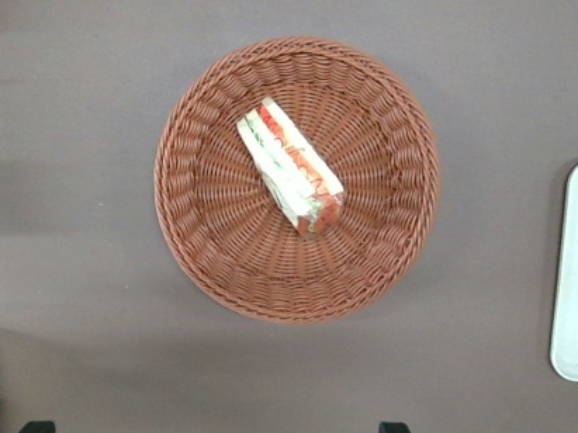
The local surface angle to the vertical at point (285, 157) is 50°.
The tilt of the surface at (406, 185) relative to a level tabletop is 61°.
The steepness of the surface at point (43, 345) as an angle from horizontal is 0°.
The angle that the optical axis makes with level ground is 84°.
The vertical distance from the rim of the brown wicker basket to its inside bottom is 4.6 centimetres.
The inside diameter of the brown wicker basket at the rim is 27.4 centimetres.
